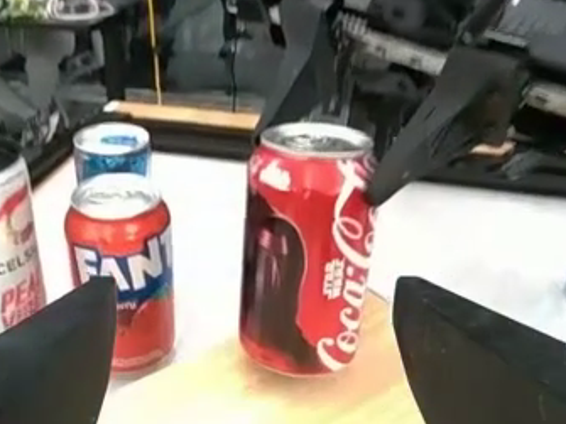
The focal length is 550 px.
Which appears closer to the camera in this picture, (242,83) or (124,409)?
(124,409)

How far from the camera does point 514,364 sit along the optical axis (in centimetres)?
7.5

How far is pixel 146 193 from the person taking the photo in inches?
12.81

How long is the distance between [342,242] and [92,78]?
115.03 inches

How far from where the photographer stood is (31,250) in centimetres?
30.0

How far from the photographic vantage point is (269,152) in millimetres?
254

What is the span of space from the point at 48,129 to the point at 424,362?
2.97 m

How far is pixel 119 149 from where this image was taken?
35.2 centimetres

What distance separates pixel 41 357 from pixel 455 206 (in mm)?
587

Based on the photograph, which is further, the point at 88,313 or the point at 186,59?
the point at 186,59

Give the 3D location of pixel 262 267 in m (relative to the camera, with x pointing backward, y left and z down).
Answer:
(-0.262, 0.010, 0.026)

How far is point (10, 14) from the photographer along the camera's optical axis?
181.4cm

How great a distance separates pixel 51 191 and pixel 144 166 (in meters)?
0.26

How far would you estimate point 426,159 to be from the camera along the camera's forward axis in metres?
0.27

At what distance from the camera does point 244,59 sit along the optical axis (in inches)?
132.79

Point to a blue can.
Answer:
(108,152)

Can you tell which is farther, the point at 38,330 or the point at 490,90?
the point at 490,90

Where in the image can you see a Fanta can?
[122,269]

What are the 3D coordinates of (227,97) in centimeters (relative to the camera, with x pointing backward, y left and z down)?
(-332.3, 34.7, -70.1)
